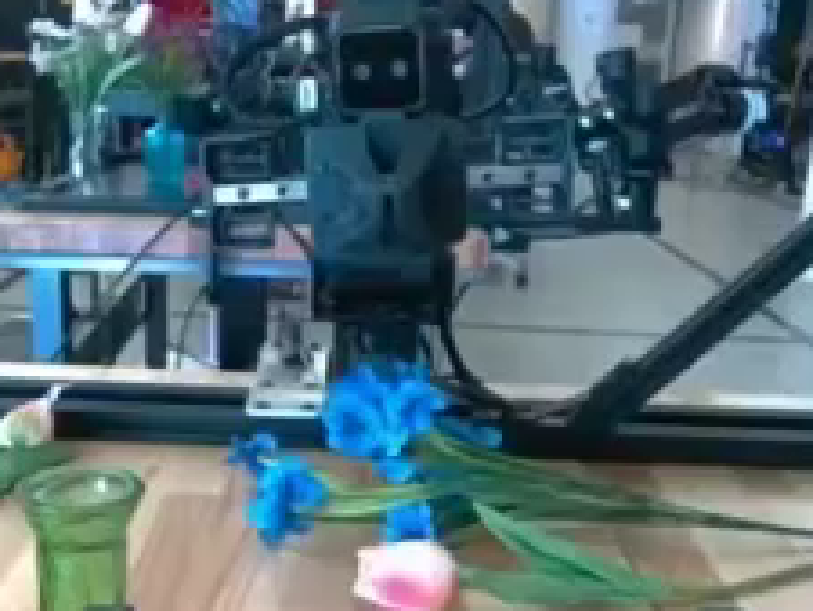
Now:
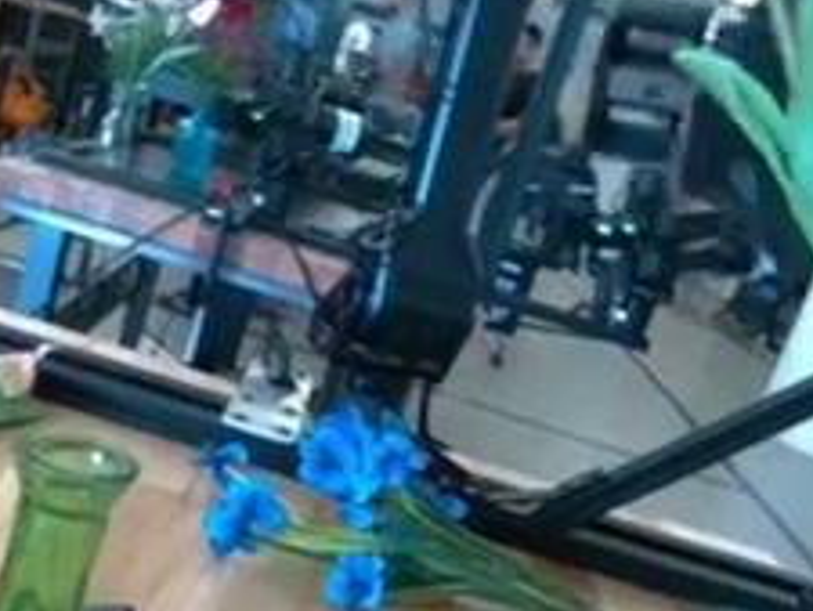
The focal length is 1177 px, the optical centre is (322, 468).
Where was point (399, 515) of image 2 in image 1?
[437, 458]
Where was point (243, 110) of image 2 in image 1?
[202, 104]
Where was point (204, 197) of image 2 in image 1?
[186, 200]
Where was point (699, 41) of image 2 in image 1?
moved
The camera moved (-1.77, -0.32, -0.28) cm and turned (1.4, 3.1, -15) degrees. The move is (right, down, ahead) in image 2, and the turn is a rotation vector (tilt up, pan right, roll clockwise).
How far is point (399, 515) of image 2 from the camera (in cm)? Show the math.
Match in image 1: (437, 458)
Lens distortion: small
With the camera's turn undone = (437, 458) rotated by (-1.4, -3.1, 15) degrees = (369, 508)
Parallax in x = 369 − 399 = -30 px
Pixels from centre = 369 − 322 = 47 px
Depth = (focal length × move right − pixels from centre × move ahead) ÷ parallax = (1177 × (-1.77) − 47 × (-0.28)) ÷ (-30) = (-2083.29 − (-13.16)) ÷ (-30) = -2070.13 ÷ (-30) = 69.0 cm
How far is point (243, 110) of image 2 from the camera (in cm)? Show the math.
Match in image 1: (202, 104)
Lens distortion: small
With the camera's turn undone = (202, 104) rotated by (-1.4, -3.1, 15) degrees = (234, 107)
Parallax in x = 234 − 243 = -9 px, too small to triangulate
Estimated depth ≈ 211.4 cm
